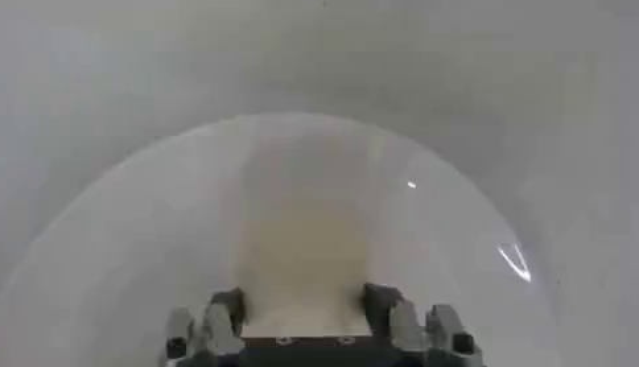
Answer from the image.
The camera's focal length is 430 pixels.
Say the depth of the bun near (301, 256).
22.8 centimeters

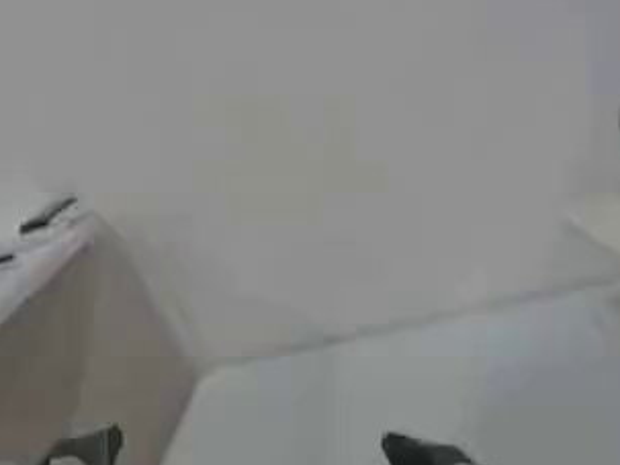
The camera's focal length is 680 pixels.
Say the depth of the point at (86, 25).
65.7 centimeters

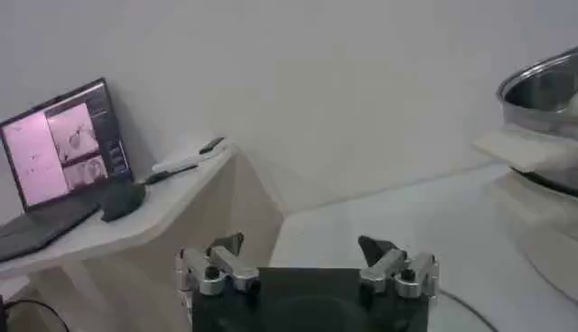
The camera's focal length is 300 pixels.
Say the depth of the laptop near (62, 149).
72.2 centimeters

